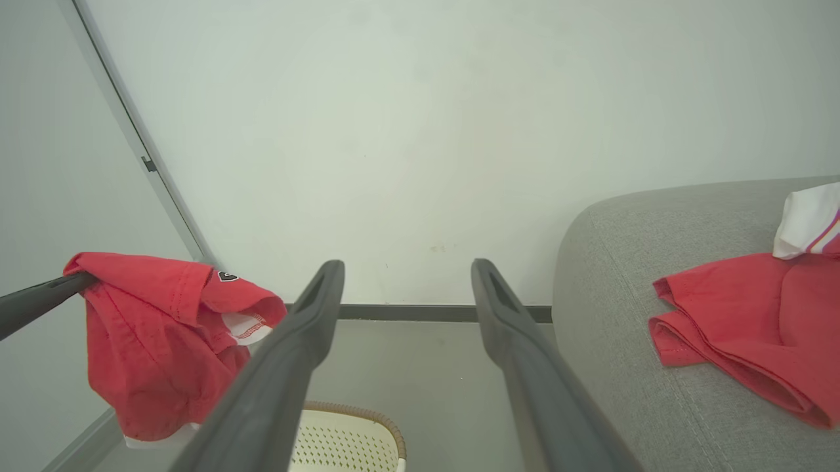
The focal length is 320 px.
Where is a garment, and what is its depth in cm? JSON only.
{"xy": [179, 315], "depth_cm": 23.0}
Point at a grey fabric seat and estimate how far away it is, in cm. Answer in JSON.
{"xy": [695, 423], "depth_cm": 20.9}
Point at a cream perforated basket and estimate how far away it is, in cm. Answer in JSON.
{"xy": [348, 440], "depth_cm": 49.4}
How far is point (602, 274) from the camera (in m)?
0.374
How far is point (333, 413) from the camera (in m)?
0.478
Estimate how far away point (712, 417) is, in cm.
20.4
